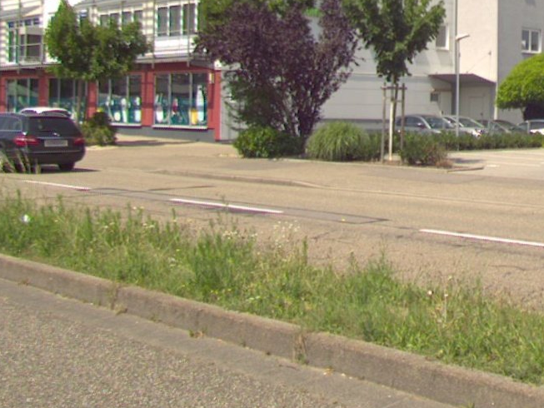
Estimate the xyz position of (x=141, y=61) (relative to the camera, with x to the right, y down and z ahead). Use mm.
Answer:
(-5678, -6195, 38714)

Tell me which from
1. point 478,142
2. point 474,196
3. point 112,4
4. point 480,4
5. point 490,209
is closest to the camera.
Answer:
point 490,209

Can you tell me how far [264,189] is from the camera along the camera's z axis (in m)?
18.2

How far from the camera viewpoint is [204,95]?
37.4 meters

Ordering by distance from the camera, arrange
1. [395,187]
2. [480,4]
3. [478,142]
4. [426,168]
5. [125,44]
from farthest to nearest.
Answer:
[480,4], [125,44], [478,142], [426,168], [395,187]

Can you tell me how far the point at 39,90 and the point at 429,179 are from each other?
35.4m

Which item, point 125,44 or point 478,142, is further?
point 125,44

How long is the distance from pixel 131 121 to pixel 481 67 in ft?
59.3

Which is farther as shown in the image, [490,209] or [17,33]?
[17,33]

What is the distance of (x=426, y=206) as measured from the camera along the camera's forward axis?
14.0 metres

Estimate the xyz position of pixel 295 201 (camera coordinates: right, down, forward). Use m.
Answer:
(0.45, -0.04, 15.21)

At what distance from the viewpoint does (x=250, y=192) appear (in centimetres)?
1699

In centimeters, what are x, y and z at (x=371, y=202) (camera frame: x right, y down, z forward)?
(175, 1, 1476)

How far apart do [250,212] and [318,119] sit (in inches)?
471

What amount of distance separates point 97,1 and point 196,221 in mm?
33242

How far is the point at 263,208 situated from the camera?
13985 millimetres

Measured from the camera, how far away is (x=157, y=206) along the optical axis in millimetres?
14674

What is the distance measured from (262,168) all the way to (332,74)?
13.1 ft

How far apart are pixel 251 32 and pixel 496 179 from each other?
7.78 m

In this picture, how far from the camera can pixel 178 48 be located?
1516 inches

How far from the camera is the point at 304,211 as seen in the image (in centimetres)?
1339

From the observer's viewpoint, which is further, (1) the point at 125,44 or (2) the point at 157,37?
(2) the point at 157,37

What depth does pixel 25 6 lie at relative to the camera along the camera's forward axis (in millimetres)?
50375
